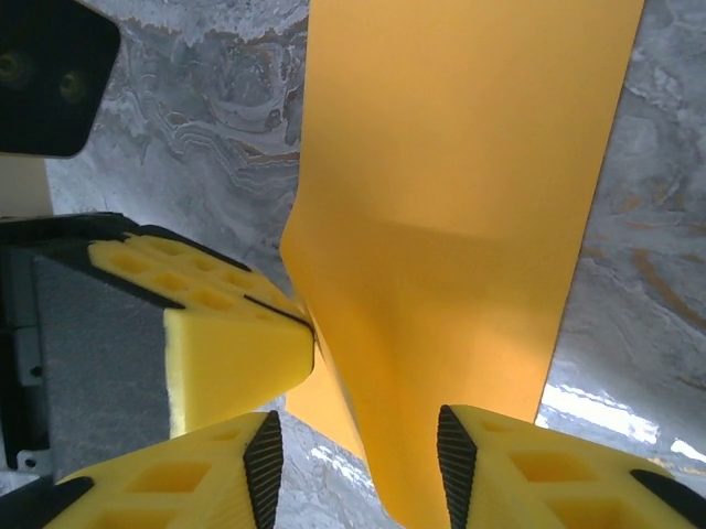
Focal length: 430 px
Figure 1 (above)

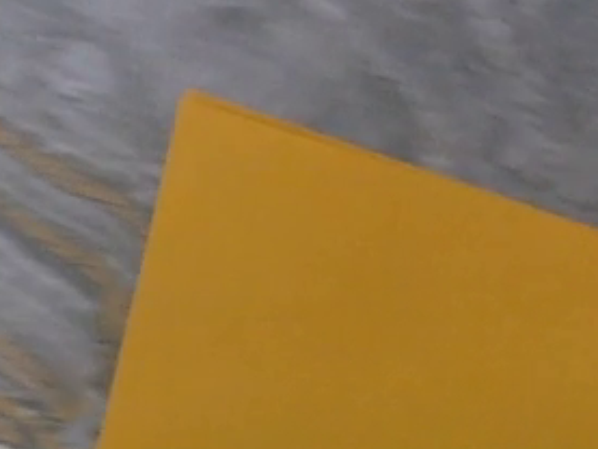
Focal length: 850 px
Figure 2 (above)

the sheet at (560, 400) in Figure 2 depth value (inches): 3.3
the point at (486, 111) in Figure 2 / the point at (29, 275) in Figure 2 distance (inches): 2.0
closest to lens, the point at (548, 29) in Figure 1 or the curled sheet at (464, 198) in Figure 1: point at (548, 29) in Figure 1
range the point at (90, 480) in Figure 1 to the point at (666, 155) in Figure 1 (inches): 4.8
